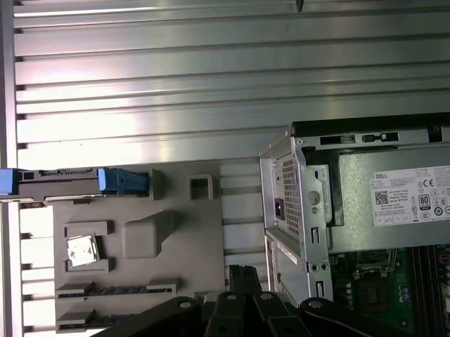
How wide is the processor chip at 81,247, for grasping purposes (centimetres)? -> Around 3.6 centimetres
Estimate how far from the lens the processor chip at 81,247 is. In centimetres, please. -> Around 34.2 centimetres
